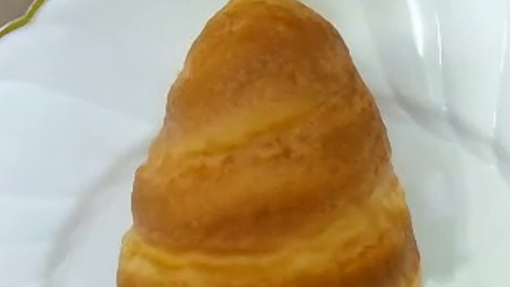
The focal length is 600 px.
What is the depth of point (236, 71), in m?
0.094
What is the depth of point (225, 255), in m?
0.097
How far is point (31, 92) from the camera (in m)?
0.119
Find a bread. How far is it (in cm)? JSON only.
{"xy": [264, 266], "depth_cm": 9.5}
